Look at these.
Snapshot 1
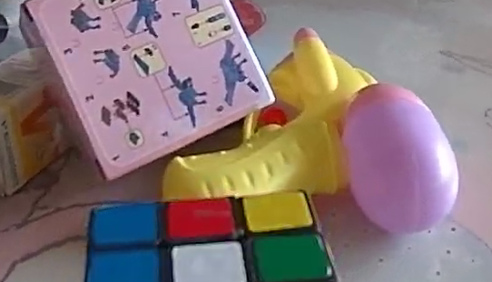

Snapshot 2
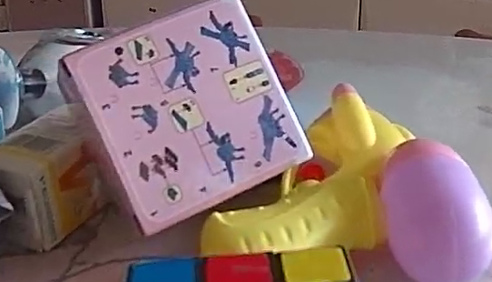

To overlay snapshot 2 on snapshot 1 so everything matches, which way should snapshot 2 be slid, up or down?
up
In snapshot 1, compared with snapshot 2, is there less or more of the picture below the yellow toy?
more
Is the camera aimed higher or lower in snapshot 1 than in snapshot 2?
lower
